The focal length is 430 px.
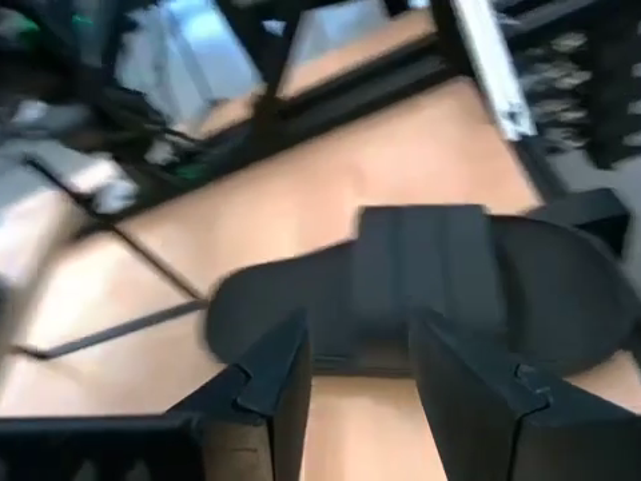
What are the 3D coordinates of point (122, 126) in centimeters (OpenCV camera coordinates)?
(-20.4, -11.7, 44.3)

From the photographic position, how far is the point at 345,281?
10.88 inches

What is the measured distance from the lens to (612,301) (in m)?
0.20

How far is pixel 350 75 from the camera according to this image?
0.44m

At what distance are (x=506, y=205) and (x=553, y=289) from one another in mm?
91

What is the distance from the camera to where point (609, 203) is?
0.25 m

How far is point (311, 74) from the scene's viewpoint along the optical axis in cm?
49.2

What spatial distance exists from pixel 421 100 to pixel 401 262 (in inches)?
9.31

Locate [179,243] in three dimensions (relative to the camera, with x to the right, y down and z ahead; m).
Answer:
(-0.147, 0.004, 0.450)

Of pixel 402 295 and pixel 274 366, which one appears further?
pixel 402 295

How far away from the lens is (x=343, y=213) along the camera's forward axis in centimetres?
36.5

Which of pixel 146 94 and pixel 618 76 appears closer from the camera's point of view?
pixel 618 76

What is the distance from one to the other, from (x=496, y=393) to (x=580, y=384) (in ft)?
0.62

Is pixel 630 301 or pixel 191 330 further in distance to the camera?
pixel 191 330

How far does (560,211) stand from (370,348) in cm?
13.6

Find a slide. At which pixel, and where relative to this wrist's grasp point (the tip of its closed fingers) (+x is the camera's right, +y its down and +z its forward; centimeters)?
[423, 289], offset (4.1, 0.4, 10.5)

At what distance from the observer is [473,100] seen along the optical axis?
0.37 metres

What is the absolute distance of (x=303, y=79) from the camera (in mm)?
490
